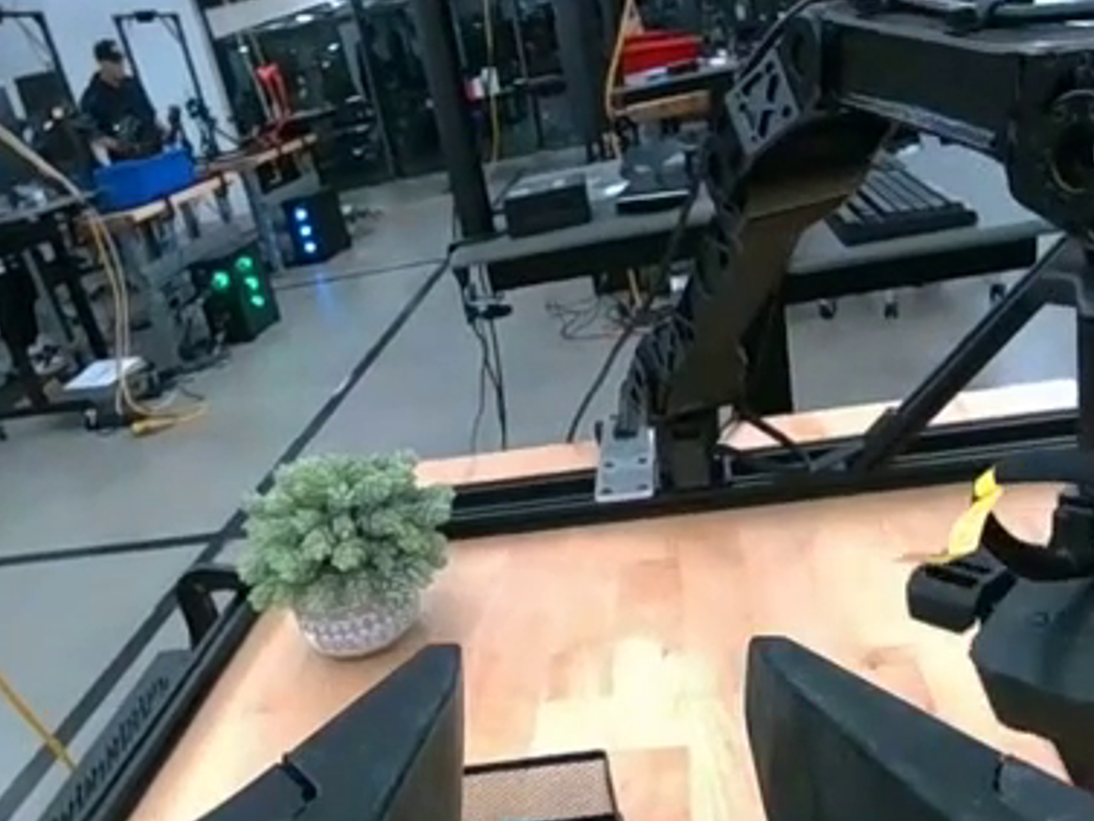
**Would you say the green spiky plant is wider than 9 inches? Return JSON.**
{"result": false}

